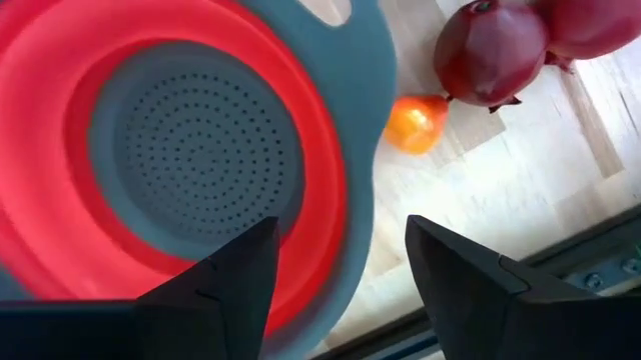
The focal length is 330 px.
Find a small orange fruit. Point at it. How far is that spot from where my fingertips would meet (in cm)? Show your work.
Where the fingertips would meet: at (349, 235), depth ≈ 10.9 cm
Small orange fruit: at (413, 133), depth ≈ 16.3 cm
Forward = object depth - fingertip depth = 16.3 - 10.9 = 5.4 cm
Right of the fingertips ≈ 3.7 cm
Down from the fingertips ≈ -4.2 cm
Total distance = √(forward² + right² + down²) = √(5.4² + 3.7² + (-4.2)²) = 7.8 cm
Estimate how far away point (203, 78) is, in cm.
18.5
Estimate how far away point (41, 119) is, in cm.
17.0
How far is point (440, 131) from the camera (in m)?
0.17
